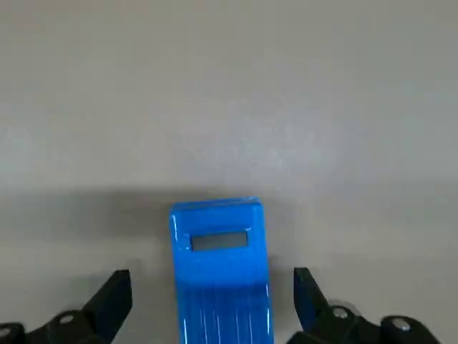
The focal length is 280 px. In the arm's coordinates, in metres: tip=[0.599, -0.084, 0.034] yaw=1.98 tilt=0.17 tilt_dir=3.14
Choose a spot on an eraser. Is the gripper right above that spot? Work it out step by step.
Eraser: pixel (220, 269)
Spot straight below the gripper: (214, 270)
Offset right in the image ≈ 0.003 m
Offset up in the image ≈ 0.003 m
Image right, in the arm's axes = (cos(yaw), sin(yaw)) = (cos(1.98), sin(1.98)) = (-0.398, 0.917)
Image up, in the arm's axes = (-sin(yaw), cos(yaw)) = (-0.917, -0.398)
Move = offset right * image right + offset up * image up = 0.003 * (-0.398, 0.917) + 0.003 * (-0.917, -0.398) = (-0.004, 0.002) m
Goal = tip + move = (0.599, -0.084) + (-0.004, 0.002) = (0.595, -0.082) m
Length of the move = sqrt((-0.004)^2 + 0.002^2) = 0.004 m
Lined up (within 0.02 m)? 0.004 < 0.02, so yes
